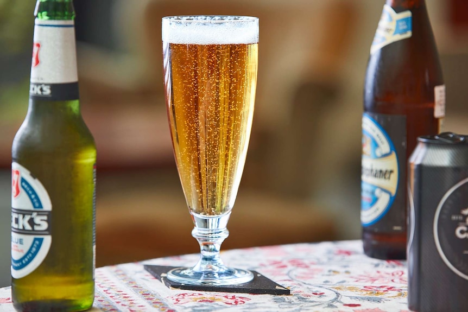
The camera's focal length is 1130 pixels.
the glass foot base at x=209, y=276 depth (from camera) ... 88.6 centimeters
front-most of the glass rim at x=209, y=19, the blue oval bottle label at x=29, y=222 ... the blue oval bottle label
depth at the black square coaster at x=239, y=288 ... 85.9 centimeters
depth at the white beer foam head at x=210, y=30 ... 85.9 centimeters
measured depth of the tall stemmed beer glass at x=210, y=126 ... 87.0 centimeters
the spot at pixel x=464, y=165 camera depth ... 76.8 centimeters
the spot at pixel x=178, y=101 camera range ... 87.4 centimeters
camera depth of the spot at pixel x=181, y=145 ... 88.8 centimeters
